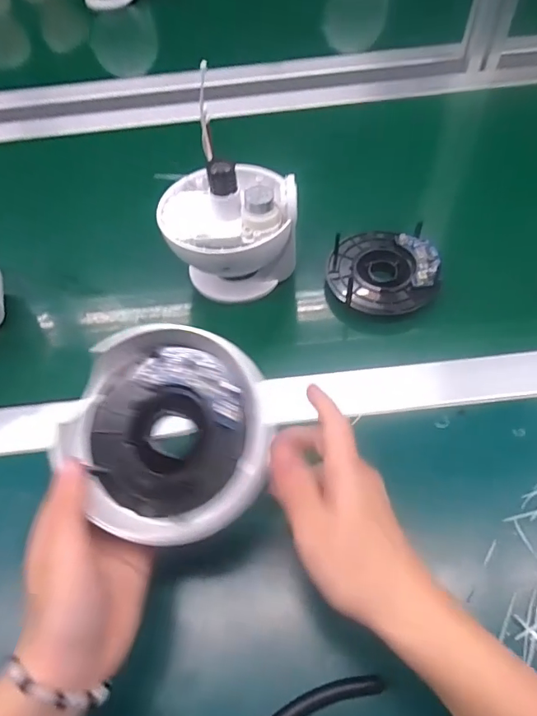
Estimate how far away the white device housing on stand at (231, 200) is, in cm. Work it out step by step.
Opposite edges: (204, 60), (250, 301)
True span ≈ 22.4 cm
Span in pixels = √((250 - 204)² + (301 - 60)²) = 245 px
Focal length ≈ 480 px
Depth = focal length × true span / span in pixels = 480 × 22.4 / 245 = 43.9 cm
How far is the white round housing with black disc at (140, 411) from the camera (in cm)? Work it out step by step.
Opposite edges: (56, 434), (273, 434)
True span ≈ 13.4 cm
Span in pixels = 273 - 56 = 217 px
Depth = focal length × true span / span in pixels = 480 × 13.4 / 217 = 29.6 cm
